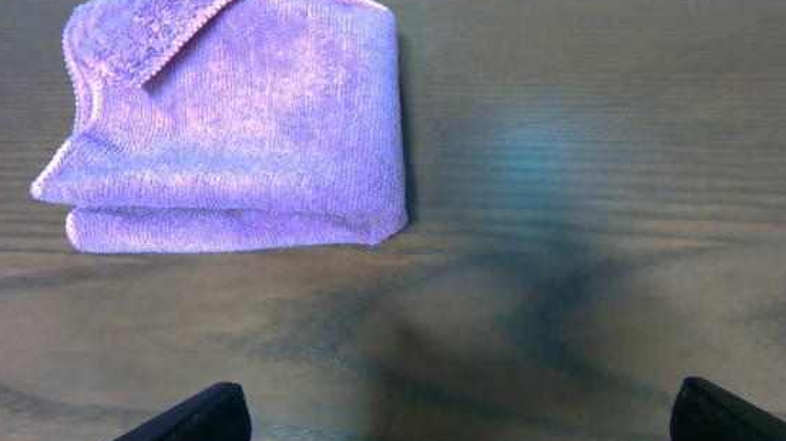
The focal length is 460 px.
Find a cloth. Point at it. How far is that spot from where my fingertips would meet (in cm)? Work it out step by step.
Where the fingertips would meet: at (448, 402), depth ≈ 9.5 cm
Cloth: at (228, 152), depth ≈ 20.1 cm
Forward = object depth - fingertip depth = 20.1 - 9.5 = 10.6 cm
Right of the fingertips ≈ -9.7 cm
Down from the fingertips ≈ -7.1 cm
Distance = √(forward² + right² + down²) = √(10.6² + (-9.7)² + (-7.1)²) = 16.0 cm
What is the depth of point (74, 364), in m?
0.195
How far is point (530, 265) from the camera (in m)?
0.211
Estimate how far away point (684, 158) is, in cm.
23.2
